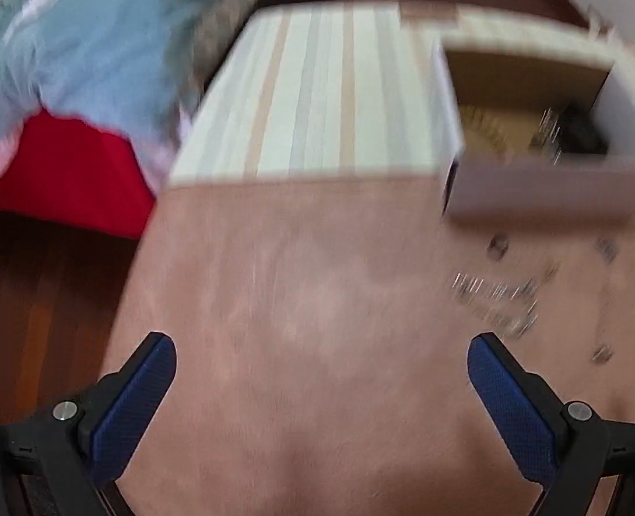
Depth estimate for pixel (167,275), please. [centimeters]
26.7 cm

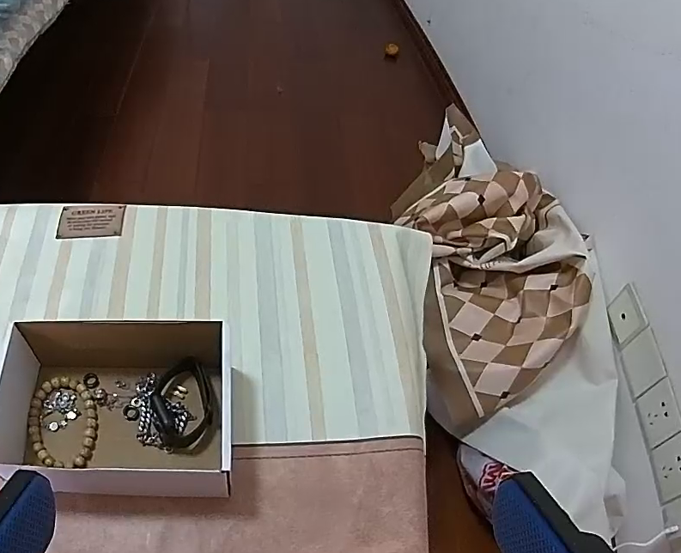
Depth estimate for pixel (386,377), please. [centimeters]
46.4 cm

